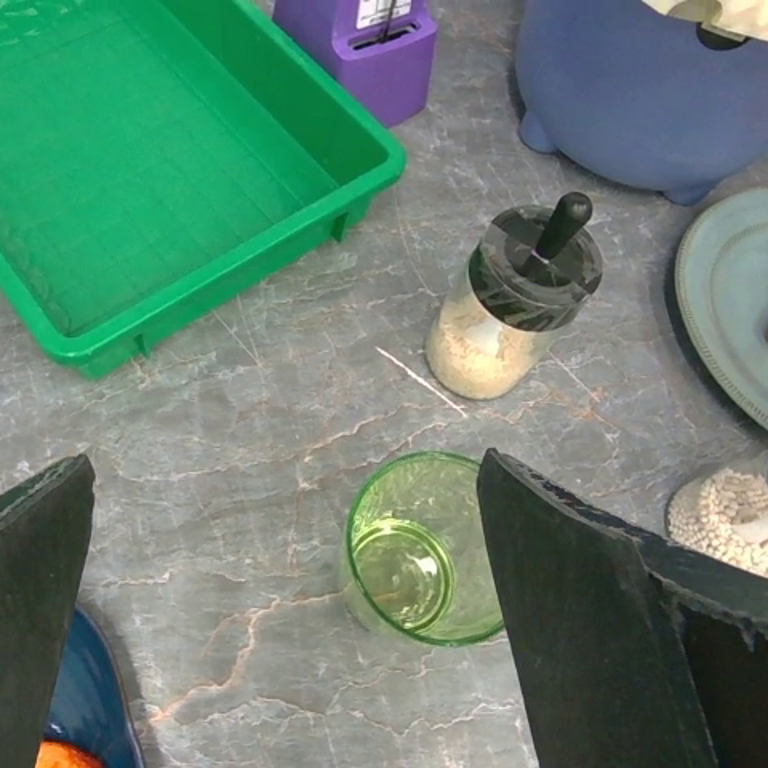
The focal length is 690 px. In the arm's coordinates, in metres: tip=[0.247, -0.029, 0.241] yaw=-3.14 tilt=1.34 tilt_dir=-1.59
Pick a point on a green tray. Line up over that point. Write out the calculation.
Green tray: at (146, 152)
Spot straight below the gripper: (249, 622)
Gap right in the image ≈ -0.082 m
Gap up in the image ≈ 0.308 m
Image right, in the arm's axes = (cos(yaw), sin(yaw)) = (cos(-3.14), sin(-3.14)) = (-1.000, -0.002)
Image up, in the arm's axes = (-sin(yaw), cos(yaw)) = (0.002, -1.000)
Move = gap right × image right + gap up × image up = -0.082 × (-1.000, -0.002) + 0.308 × (0.002, -1.000) = (0.083, -0.308) m
New position = tip + move = (0.247, -0.029) + (0.083, -0.308) = (0.330, -0.337) m
Length of the move = √(0.083² + (-0.308)²) = 0.319 m
Already lined up (within 0.02 m)? 0.319 ≥ 0.02, so no
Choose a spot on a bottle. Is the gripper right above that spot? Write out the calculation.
Bottle: at (527, 279)
Spot straight below the gripper: (249, 622)
Gap right in the image ≈ 0.126 m
Gap up in the image ≈ 0.146 m
Image right, in the arm's axes = (cos(yaw), sin(yaw)) = (cos(-3.14), sin(-3.14)) = (-1.000, -0.002)
Image up, in the arm's axes = (-sin(yaw), cos(yaw)) = (0.002, -1.000)
Move = gap right × image right + gap up × image up = 0.126 × (-1.000, -0.002) + 0.146 × (0.002, -1.000) = (-0.126, -0.146) m
New position = tip + move = (0.247, -0.029) + (-0.126, -0.146) = (0.121, -0.175) m
Length of the move = √((-0.126)² + (-0.146)²) = 0.193 m
Lined up (within 0.02 m)? 0.193 ≥ 0.02, so no
